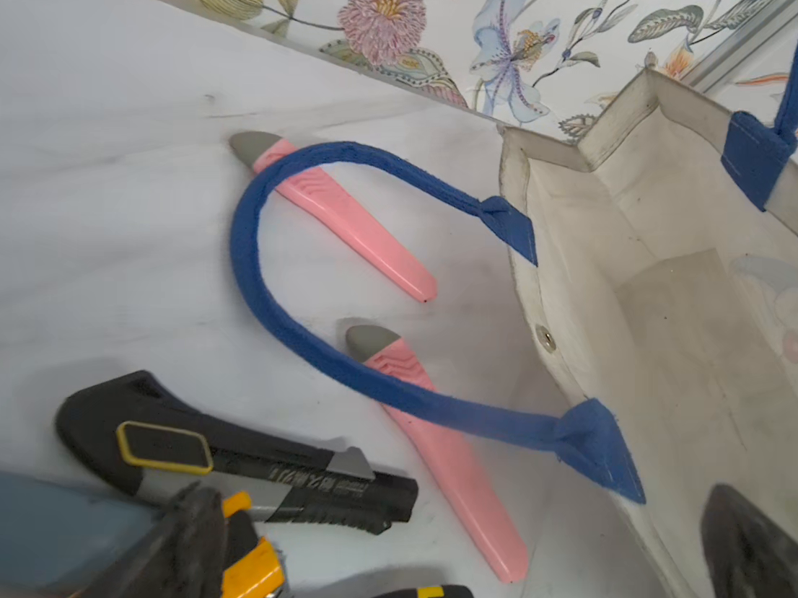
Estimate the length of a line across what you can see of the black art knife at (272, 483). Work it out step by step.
True size ≈ 14.0 cm
Endpoints: (61, 406), (389, 526)
Size in pixels = √((389 − 61)² + (526 − 406)²) = 349 px
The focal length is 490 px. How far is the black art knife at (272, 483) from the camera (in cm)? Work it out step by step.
Distance = focal length × true size ÷ size in pixels = 490 × 14.0 ÷ 349 = 19.7 cm
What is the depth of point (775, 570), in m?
0.074
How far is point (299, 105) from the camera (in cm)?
36.2
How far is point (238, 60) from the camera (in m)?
0.343
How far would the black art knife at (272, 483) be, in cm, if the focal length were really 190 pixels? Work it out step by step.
Distance = focal length × true size ÷ size in pixels = 190 × 14.0 ÷ 349 = 7.6 cm
